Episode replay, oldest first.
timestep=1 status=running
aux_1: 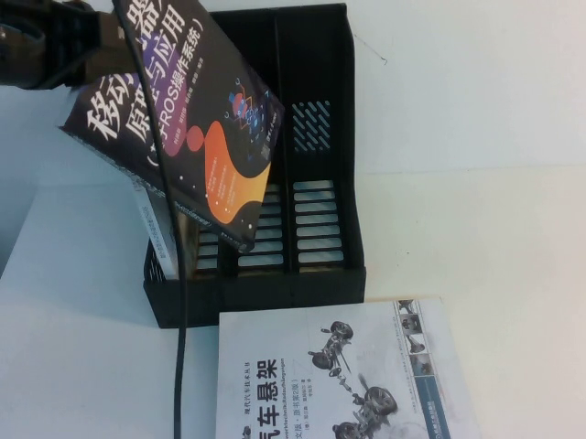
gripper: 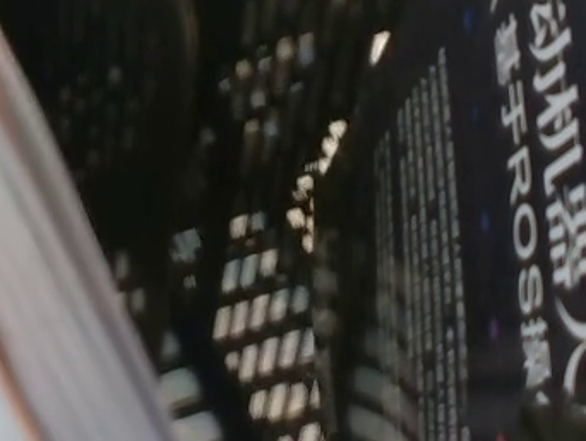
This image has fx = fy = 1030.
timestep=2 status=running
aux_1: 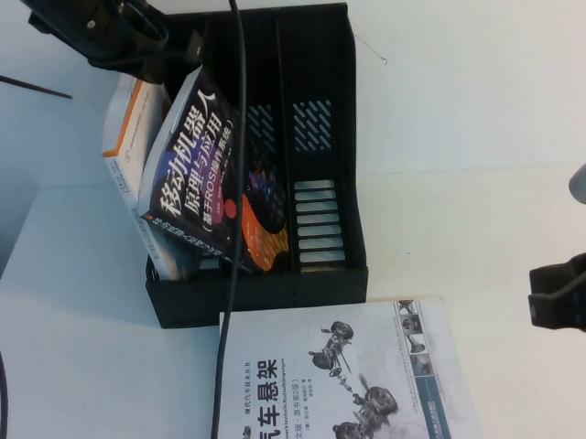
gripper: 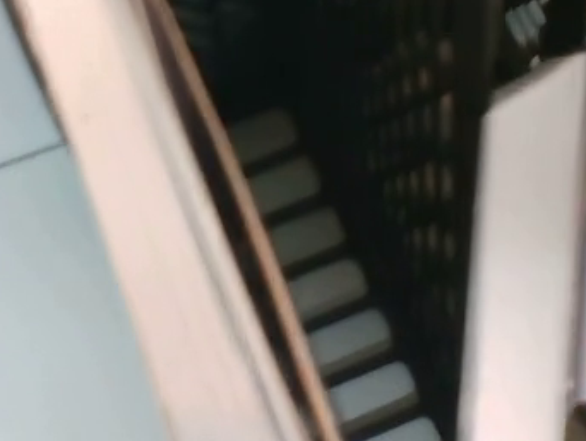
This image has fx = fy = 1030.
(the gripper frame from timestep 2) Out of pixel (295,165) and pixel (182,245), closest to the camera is pixel (182,245).
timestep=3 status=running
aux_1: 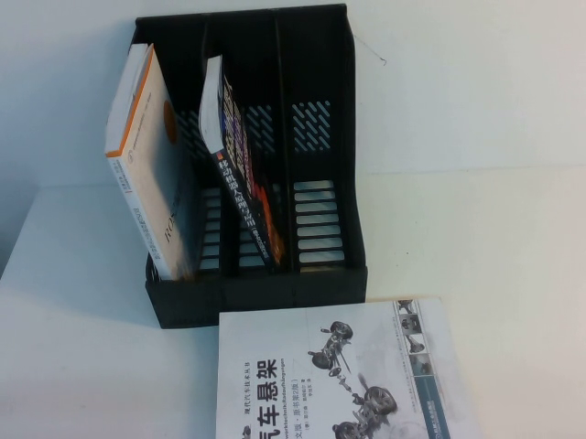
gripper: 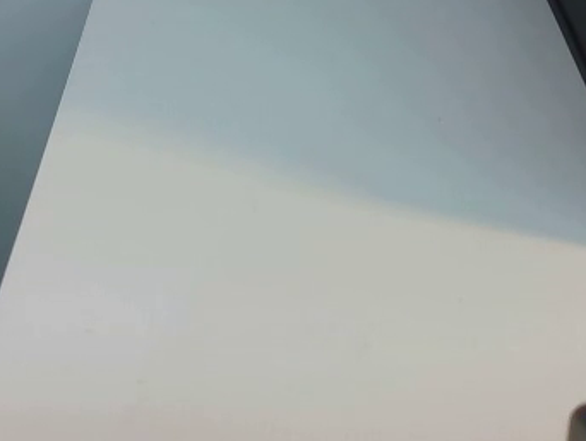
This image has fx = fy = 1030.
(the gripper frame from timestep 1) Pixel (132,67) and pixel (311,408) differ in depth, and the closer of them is pixel (132,67).
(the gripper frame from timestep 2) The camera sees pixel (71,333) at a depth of 454 mm.
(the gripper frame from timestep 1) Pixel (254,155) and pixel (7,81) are 223 mm apart.
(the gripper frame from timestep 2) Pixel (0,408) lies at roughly 444 mm from the camera.
